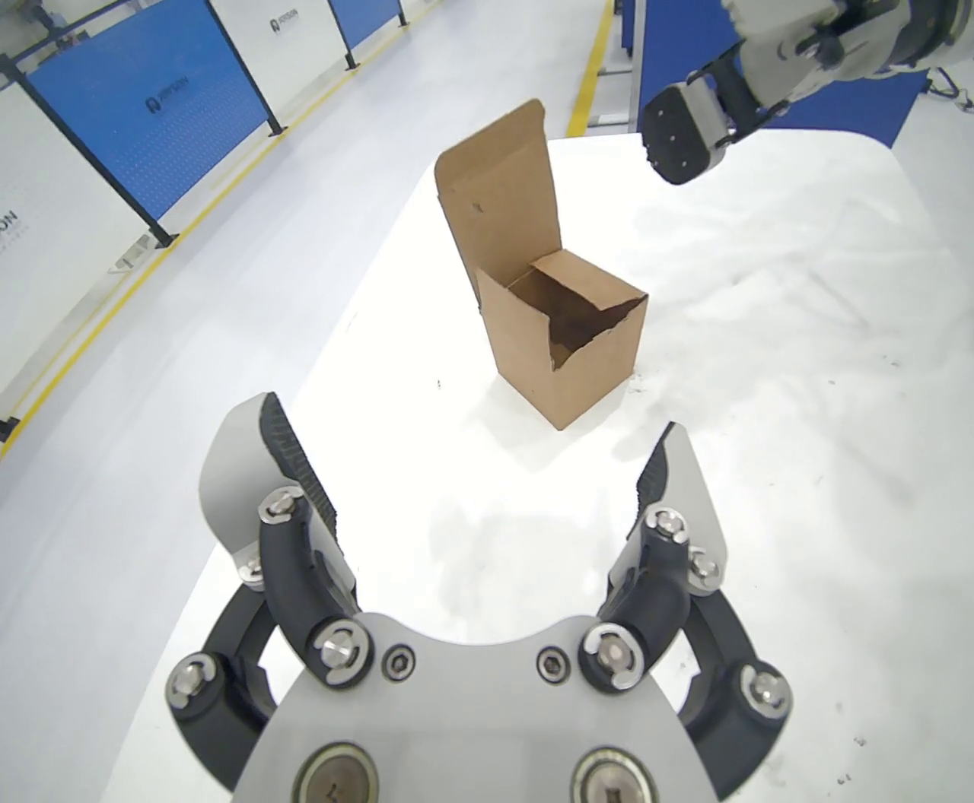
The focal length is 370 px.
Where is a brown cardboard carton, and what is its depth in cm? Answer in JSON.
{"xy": [563, 325], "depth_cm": 29.3}
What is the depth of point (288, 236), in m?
1.885
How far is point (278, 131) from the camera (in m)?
2.748
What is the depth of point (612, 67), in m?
2.202
